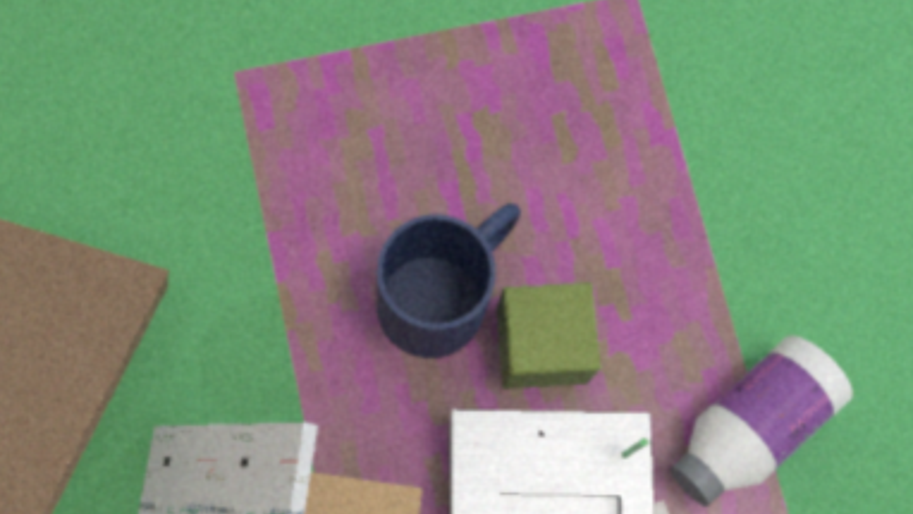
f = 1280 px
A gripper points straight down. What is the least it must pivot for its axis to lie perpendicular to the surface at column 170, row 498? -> 47 deg
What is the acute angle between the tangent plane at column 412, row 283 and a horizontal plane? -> 0 deg
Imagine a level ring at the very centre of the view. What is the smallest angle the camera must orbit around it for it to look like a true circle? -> 17 deg
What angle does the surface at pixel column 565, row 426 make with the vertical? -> 90 deg
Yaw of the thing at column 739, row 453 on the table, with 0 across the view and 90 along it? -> 42 deg
